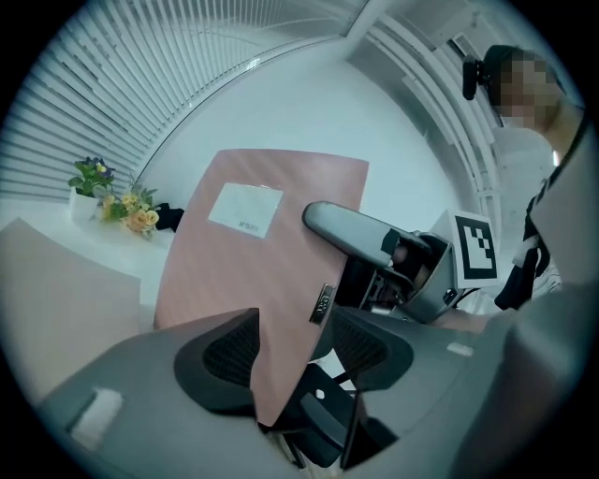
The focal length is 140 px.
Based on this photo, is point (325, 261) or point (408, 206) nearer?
point (325, 261)

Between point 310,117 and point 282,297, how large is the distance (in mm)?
997

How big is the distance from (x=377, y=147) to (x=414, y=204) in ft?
1.850

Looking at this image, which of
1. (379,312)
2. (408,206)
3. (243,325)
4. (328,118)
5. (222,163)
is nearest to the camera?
(243,325)

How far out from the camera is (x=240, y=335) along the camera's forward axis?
0.066 meters

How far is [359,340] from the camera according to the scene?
0.208 ft

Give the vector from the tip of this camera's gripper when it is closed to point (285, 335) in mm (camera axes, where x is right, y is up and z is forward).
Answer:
(-22, -40, 9)

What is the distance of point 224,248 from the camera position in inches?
5.38

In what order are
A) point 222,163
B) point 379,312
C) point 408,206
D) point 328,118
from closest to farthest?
point 379,312 < point 222,163 < point 328,118 < point 408,206

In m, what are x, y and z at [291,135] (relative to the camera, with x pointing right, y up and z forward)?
(-0.051, 0.582, 0.698)

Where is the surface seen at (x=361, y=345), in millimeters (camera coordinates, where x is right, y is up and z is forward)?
(33, -58, 61)

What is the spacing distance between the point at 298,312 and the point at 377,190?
1.013 meters

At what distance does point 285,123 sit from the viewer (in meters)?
0.681

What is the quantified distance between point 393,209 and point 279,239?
1088 mm

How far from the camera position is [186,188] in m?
0.586

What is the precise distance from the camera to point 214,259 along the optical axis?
5.36 inches

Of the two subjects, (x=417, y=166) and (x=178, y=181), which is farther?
(x=417, y=166)

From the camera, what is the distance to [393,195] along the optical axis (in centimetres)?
91.9

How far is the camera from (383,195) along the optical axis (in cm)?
89.2

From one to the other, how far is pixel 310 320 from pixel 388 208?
41.75 inches

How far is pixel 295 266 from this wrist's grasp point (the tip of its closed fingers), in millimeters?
33

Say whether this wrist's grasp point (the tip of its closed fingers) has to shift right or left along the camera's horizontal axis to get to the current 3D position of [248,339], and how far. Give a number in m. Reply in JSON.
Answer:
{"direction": "left", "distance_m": 0.041}

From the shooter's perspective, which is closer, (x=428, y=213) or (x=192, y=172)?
(x=192, y=172)

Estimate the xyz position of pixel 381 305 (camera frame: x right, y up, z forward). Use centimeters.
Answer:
(7.2, -6.1, 10.9)

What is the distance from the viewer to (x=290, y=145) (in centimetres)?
70.4

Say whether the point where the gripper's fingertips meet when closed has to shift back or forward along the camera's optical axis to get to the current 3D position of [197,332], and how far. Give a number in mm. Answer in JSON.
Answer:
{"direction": "back", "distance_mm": 60}

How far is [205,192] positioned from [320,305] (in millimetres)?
191
